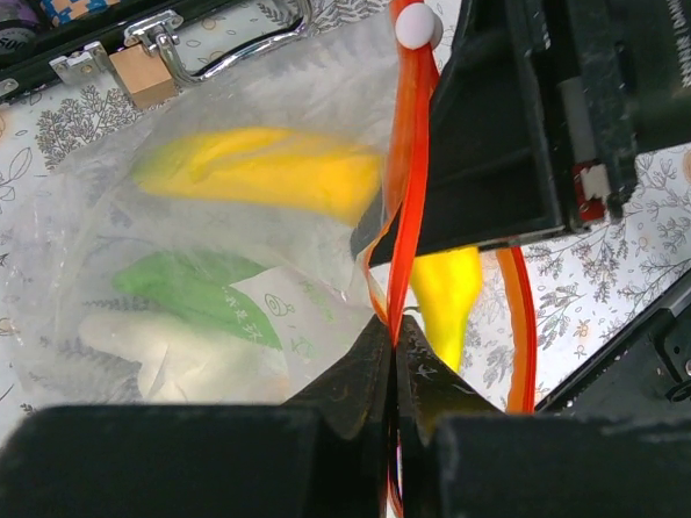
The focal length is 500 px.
> When you look at this picture and think about how far things are from the camera, which would you say is nearer, the surface at (282, 66) or the surface at (8, 83)?
surface at (8, 83)
> In terms of distance to the camera, which is greater: the surface at (72, 261) or the surface at (417, 403)?
surface at (72, 261)
> Checking: how far is the surface at (72, 261) from the surface at (417, 403) (cm)? Roughly is fine. Number only.
29
> Report the point-to-point distance between the surface at (342, 4) and the surface at (192, 29). Answer in cm. Roughly is fine. Number only.
10
> How far apart, point to point, are the surface at (8, 83) and the surface at (250, 99) (cm)? Roughly is fine. Number only.
13
> Let me know whether the surface at (342, 4) is farther from the camera than 81 cm.
no
